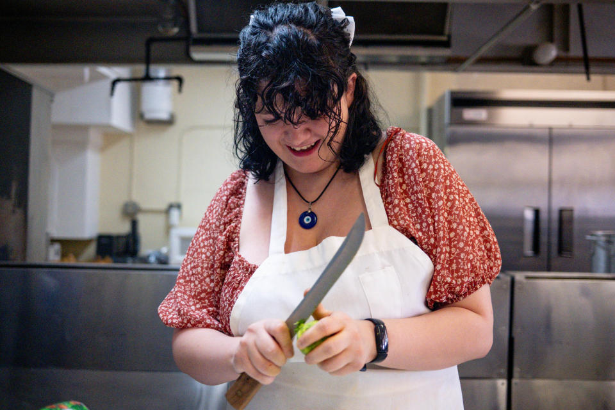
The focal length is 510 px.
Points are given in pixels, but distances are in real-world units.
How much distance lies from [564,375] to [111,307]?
1.33 metres

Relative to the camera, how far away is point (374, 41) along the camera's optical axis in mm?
2309

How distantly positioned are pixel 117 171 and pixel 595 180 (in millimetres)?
3859

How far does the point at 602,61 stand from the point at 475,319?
2567mm

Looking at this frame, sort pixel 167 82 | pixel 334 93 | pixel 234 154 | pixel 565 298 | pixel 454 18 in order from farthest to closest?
pixel 167 82
pixel 454 18
pixel 565 298
pixel 234 154
pixel 334 93

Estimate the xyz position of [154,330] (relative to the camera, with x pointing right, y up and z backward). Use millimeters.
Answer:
(-447, -368, -1487)

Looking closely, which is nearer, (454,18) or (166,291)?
(166,291)

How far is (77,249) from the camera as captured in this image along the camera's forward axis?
14.7ft

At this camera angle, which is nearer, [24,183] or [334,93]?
[334,93]

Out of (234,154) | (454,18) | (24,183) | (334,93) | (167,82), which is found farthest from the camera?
(167,82)

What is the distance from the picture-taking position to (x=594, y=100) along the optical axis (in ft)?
11.4

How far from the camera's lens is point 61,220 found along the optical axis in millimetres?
4262

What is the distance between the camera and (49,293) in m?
1.52

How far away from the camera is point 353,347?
66 centimetres

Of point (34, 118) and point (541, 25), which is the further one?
point (541, 25)

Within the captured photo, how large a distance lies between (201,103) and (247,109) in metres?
3.87

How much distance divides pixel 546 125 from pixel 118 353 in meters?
3.10

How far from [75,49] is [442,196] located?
240 centimetres

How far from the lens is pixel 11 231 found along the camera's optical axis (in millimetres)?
2143

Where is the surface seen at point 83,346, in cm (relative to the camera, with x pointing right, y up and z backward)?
(-66, -42, -150)

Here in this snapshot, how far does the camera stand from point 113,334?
58.9 inches

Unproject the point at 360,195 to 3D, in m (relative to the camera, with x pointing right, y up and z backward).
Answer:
(0.09, 0.02, -0.91)

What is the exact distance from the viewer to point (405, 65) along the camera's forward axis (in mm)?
2566
